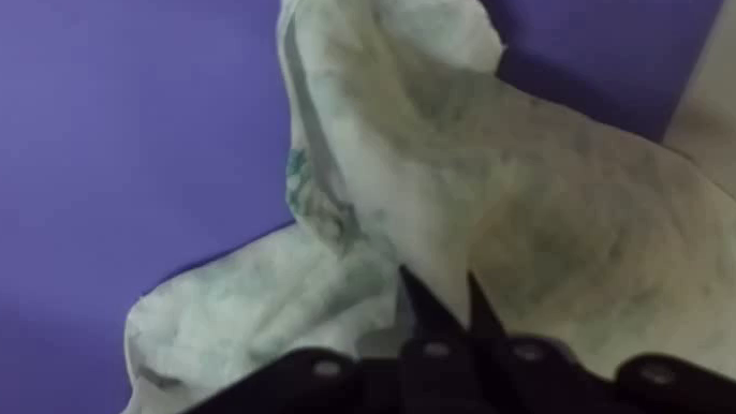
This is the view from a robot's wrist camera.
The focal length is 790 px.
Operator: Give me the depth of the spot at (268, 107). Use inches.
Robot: 9.6 inches.
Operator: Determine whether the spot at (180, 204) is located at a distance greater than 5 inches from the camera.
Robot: Yes.
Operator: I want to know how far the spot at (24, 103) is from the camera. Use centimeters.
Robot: 23.5 centimeters.
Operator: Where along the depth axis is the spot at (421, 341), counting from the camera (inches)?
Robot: 5.2 inches.
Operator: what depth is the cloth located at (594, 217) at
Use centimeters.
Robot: 21.1 centimeters.
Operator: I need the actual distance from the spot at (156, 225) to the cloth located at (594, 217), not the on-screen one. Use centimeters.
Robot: 13.4 centimeters.
